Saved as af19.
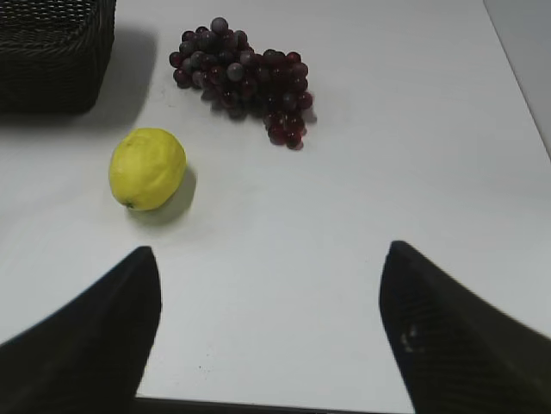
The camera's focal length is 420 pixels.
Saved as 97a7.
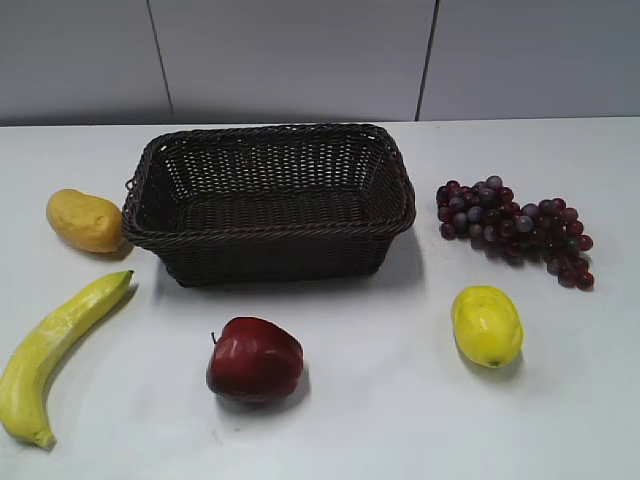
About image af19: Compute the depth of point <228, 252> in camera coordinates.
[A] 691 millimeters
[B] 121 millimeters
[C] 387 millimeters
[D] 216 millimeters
[C] 387 millimeters
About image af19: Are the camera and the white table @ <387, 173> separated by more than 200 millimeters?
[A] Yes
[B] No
[A] Yes
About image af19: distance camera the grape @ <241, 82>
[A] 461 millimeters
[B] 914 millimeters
[A] 461 millimeters
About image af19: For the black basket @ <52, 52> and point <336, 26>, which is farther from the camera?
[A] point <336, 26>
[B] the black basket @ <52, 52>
[A] point <336, 26>
